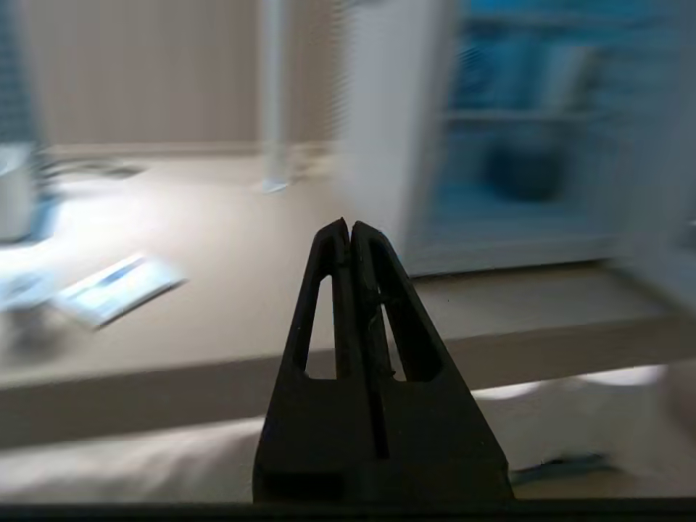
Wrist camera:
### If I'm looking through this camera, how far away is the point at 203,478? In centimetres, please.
70.6 cm.

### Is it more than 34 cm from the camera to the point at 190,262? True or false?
True.

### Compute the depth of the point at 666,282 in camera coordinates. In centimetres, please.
62.7 cm.

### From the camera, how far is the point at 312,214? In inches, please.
31.5 in.

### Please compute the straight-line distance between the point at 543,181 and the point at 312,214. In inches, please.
14.5 in.

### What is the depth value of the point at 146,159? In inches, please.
38.4 in.

